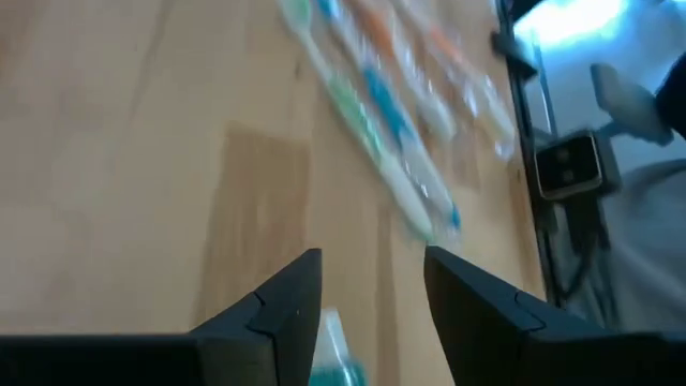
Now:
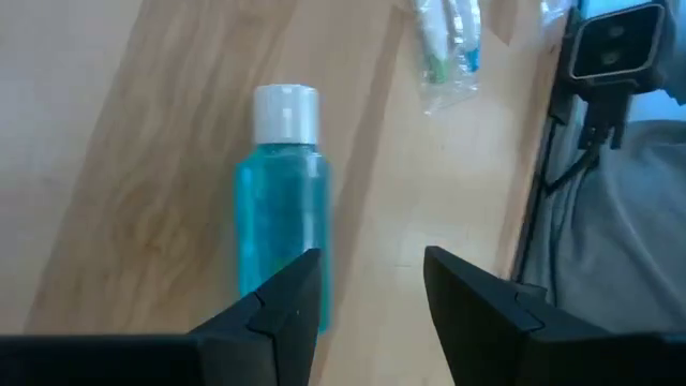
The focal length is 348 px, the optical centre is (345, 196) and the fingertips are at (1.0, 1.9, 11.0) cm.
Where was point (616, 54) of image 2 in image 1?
[571, 171]
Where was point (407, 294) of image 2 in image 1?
out of view
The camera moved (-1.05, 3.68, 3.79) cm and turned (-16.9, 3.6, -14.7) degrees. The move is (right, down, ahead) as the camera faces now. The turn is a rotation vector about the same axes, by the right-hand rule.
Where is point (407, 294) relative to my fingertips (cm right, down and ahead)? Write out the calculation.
Match in image 1: out of view, so can't triangulate
Depth by eye ~ 17.8 cm
Right of the camera = (x - centre x) * depth / focal length = (407 - 345) * 17.8 / 348 = 3.2 cm
Down from the camera = (y - centre y) * depth / focal length = (294 - 196) * 17.8 / 348 = 5.0 cm
Offset = (right, down, depth) - fingertips = (3.2, 5.0, 17.8) - (1.0, 1.9, 11.0) = (2.2, 3.1, 6.8) cm
Between the fingers? no
